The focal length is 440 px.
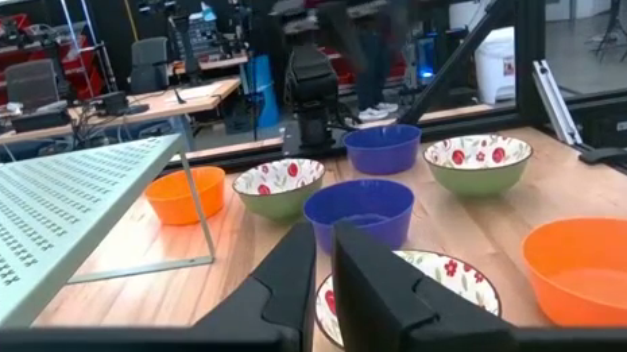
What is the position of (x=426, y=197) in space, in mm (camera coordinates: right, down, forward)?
(143, 27, 567)

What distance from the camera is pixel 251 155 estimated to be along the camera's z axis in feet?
2.643

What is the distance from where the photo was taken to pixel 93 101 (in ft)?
6.888

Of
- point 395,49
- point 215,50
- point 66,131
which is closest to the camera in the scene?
point 395,49

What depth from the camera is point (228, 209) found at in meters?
0.626

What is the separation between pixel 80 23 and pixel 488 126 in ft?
12.182

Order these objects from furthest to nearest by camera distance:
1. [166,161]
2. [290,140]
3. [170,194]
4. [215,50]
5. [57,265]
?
[215,50], [290,140], [170,194], [166,161], [57,265]

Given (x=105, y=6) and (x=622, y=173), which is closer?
(x=622, y=173)

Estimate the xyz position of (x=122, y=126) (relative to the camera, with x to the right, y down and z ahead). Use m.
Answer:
(-0.997, -0.259, 2.200)

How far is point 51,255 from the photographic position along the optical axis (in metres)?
0.221

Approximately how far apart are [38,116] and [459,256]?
89.28 inches

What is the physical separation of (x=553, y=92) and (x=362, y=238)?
706mm

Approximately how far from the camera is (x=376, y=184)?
503 mm

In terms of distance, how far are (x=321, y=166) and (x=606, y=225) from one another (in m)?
0.322

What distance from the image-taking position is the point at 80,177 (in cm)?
36.0

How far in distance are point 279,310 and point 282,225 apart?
19.44 inches

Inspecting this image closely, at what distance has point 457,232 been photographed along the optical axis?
47.6 centimetres

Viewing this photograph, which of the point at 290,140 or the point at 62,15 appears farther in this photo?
the point at 62,15

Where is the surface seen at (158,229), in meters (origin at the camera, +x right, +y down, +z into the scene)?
(-0.217, 0.075, 0.598)

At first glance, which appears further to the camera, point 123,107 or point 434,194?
point 123,107

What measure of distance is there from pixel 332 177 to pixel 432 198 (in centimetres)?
17.4

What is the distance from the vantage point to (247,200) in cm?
54.5

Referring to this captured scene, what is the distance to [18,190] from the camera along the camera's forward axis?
0.352 metres
